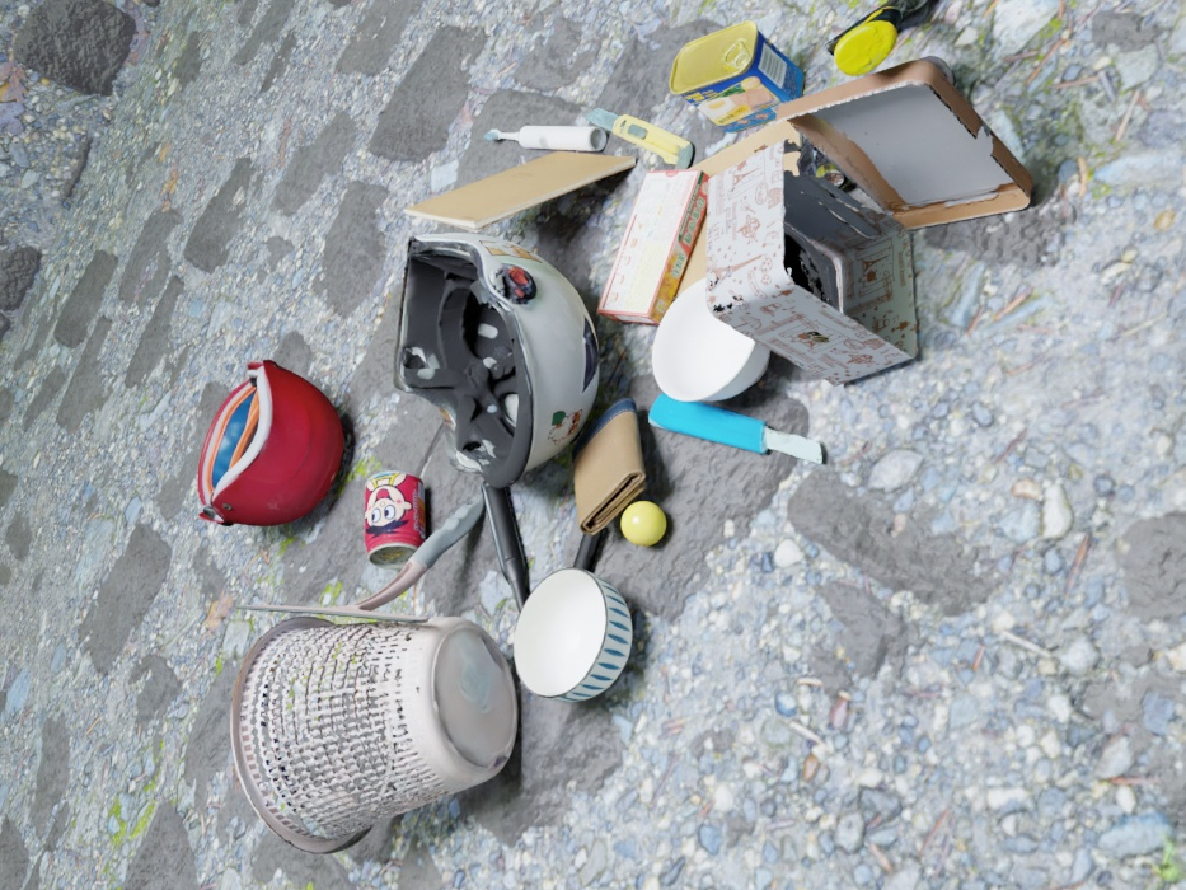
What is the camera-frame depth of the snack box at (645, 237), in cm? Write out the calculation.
Edge pixels: (685, 168), (629, 322)
Actual size parallel to the image plane ≈ 16.1 cm
Size in pixels = √((685 − 629)² + (322 − 168)²) = 164 px
Focal length ≈ 1170 px
Depth = focal length × actual size / size in pixels = 1170 × 16.1 / 164 = 114.9 cm
